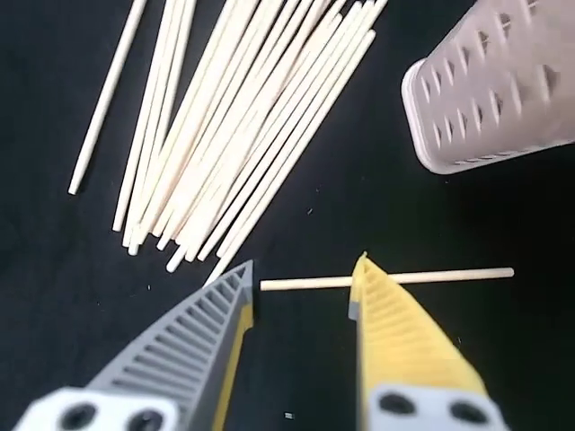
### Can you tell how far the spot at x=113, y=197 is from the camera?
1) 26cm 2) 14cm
1)

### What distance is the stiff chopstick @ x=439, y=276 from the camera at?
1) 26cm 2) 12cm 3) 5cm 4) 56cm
1)

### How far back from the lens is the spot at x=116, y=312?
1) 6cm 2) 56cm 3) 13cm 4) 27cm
4)

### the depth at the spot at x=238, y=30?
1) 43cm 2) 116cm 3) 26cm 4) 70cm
3)

